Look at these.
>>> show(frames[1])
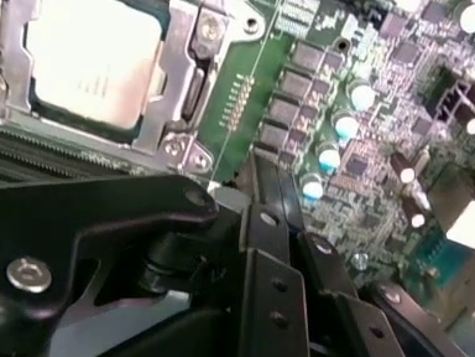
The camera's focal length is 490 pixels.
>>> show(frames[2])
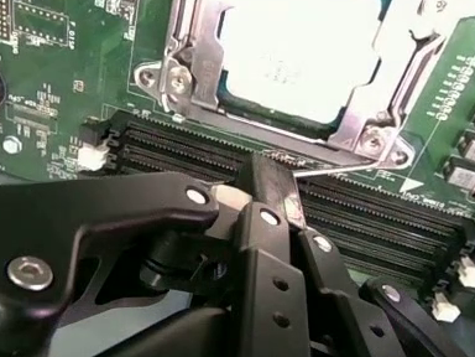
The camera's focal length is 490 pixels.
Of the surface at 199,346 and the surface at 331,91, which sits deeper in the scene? the surface at 331,91
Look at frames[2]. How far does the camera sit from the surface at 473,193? roughly 18.2 cm
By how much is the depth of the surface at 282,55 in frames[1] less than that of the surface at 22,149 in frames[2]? 2.7 cm
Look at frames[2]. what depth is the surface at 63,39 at roughly 17.7 cm
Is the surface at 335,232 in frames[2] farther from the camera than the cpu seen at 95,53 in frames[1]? yep
